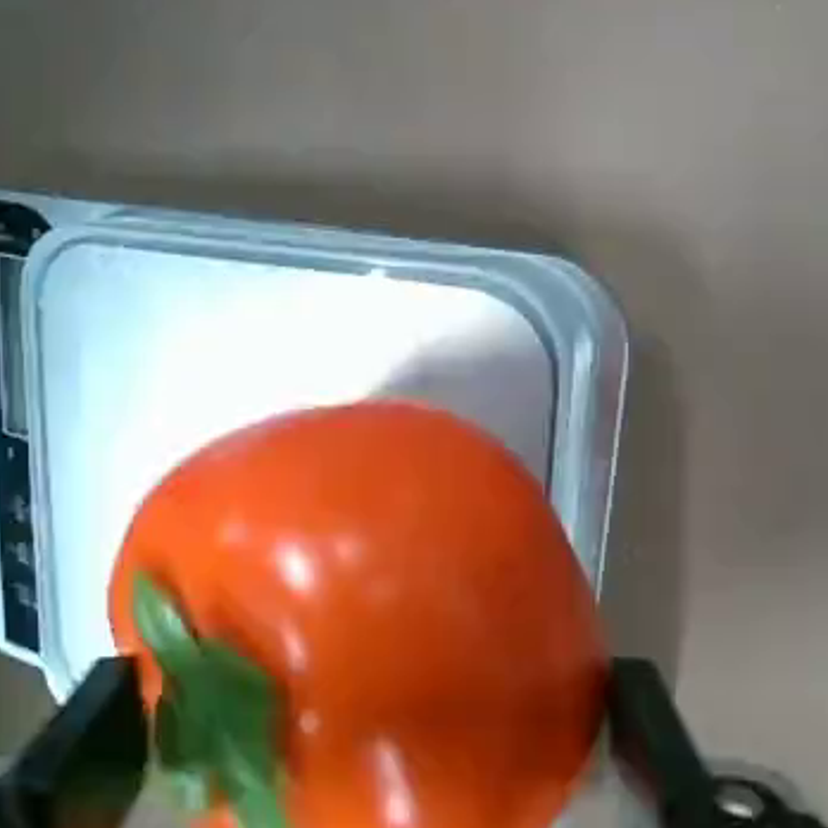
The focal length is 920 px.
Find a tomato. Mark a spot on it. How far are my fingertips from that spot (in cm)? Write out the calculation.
Where the fingertips would meet: pixel (380, 679), depth: about 15.6 cm
Tomato: pixel (367, 548), depth: about 12.6 cm
Ahead = object depth - fingertip depth = 12.6 - 15.6 = -3.0 cm
Right of the fingertips: about 0.0 cm
Down from the fingertips: about -2.8 cm
Straight-line distance = sqrt(ahead^2 + right^2 + down^2) = sqrt((-3.0)^2 + 0.0^2 + (-2.8)^2) = 4.1 cm
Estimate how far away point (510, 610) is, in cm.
12.8
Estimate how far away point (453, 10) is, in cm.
20.8
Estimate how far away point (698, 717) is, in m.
0.220
